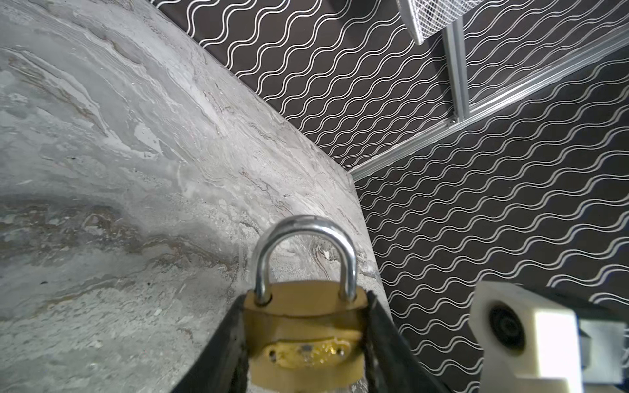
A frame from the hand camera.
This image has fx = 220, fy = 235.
The 3D distance between the brass padlock at pixel (306, 327) and the silver shackle at pixel (306, 231) comes to 30 mm.
The 3D distance between pixel (119, 92) and pixel (58, 25) comes to 70 mm.
The 3D distance between pixel (491, 81) and pixel (447, 137) comes to 177 mm.
The 3D distance between pixel (427, 175) and pixel (148, 16) comes to 777 mm.
